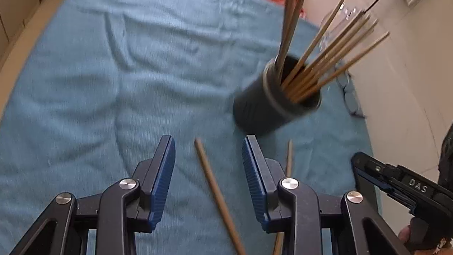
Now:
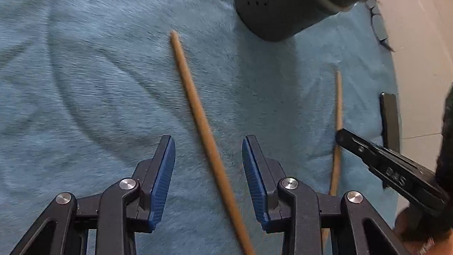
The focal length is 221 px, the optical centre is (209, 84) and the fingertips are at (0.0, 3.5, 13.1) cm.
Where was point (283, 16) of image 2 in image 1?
[264, 123]
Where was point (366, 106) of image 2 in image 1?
[338, 169]
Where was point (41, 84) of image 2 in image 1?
[116, 170]
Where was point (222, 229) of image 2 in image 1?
out of view
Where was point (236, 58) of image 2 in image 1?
[235, 151]
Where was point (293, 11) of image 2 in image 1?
[270, 120]
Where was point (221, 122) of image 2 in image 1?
[228, 191]
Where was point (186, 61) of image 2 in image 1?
[206, 156]
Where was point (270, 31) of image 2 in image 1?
[257, 130]
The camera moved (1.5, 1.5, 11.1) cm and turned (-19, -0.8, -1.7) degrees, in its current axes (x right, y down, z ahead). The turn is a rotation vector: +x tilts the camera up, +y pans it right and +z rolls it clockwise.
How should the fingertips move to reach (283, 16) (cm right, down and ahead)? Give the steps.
In image 1: (264, 123)
Lens distortion: too large to triangulate
Estimated depth ≈ 16.5 cm
Right of the camera ≈ 5.9 cm
Down from the camera ≈ -5.5 cm
Offset = (right, down, depth) - fingertips = (5.9, -5.5, 16.5) - (0.0, 3.5, 13.1) = (5.9, -9.0, 3.4) cm
Between the fingers? no
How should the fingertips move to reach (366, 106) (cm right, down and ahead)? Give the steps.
In image 1: (338, 169)
Lens distortion: too large to triangulate
Estimated depth ≈ 26.1 cm
Right of the camera ≈ 22.8 cm
Down from the camera ≈ 3.2 cm
Offset = (right, down, depth) - fingertips = (22.8, 3.2, 26.1) - (0.0, 3.5, 13.1) = (22.8, -0.3, 13.0) cm
Between the fingers? no
